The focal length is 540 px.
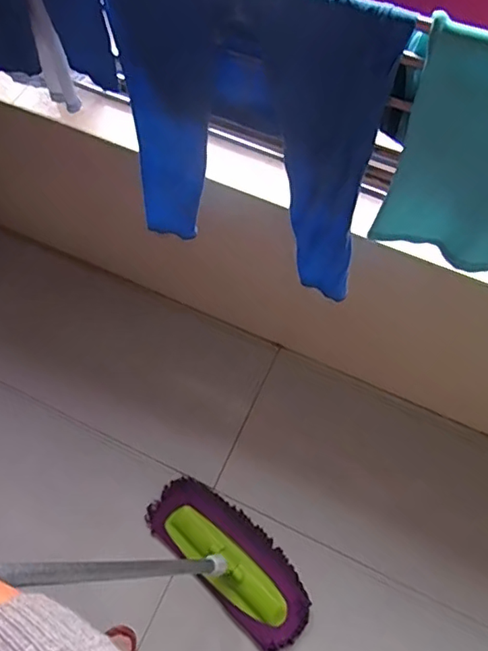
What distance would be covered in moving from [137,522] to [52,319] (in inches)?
23.47

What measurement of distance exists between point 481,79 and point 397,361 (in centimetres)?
112.7

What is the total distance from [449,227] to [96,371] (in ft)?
3.662

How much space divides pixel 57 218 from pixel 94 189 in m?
0.143

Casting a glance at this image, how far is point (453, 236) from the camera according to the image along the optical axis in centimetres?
64.5

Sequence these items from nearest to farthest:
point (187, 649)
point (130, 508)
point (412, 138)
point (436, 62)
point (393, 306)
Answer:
point (436, 62) < point (412, 138) < point (187, 649) < point (130, 508) < point (393, 306)

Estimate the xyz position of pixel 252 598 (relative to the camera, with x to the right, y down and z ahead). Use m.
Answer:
(0.017, 0.574, 1.153)

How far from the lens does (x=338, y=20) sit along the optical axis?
0.477 metres

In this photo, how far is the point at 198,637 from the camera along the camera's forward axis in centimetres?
113.0

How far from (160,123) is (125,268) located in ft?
2.607

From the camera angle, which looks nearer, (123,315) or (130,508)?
(130,508)

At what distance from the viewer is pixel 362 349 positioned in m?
1.506

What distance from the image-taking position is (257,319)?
145.7 cm

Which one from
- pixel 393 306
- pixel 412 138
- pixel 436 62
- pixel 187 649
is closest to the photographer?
pixel 436 62

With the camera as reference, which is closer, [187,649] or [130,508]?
[187,649]

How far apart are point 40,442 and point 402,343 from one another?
3.358 ft

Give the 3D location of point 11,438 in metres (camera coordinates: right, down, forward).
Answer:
(-0.606, 0.295, 1.398)

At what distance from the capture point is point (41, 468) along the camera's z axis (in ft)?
4.565

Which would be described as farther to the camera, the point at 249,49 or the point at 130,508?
the point at 130,508

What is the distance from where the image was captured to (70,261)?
148.9cm

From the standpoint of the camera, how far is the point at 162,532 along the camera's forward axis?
120.0cm

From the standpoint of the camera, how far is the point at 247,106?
63.8 cm

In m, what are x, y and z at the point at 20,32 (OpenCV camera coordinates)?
(-0.287, -0.376, 0.668)
